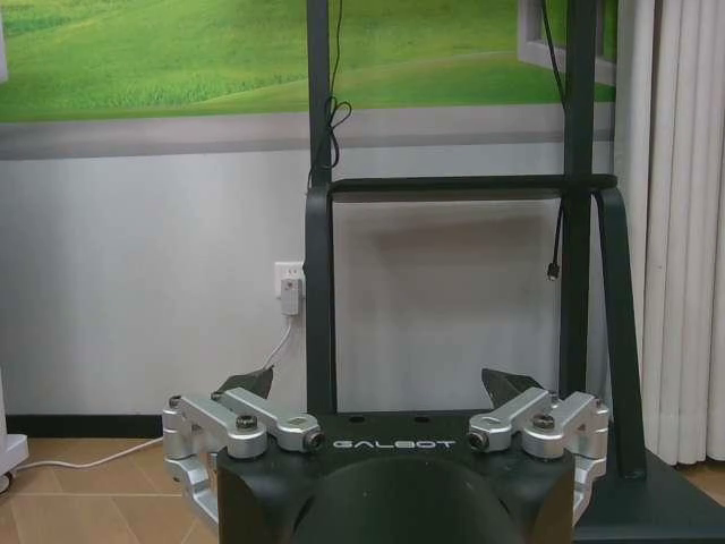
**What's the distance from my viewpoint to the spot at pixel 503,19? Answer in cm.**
about 96.6 centimetres

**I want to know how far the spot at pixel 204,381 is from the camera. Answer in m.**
about 1.080 metres

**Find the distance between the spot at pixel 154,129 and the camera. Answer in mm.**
about 1020 millimetres

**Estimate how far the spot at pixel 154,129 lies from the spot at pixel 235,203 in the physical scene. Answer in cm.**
about 25.1 centimetres

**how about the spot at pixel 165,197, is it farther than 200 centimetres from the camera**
no

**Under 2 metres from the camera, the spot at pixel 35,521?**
yes

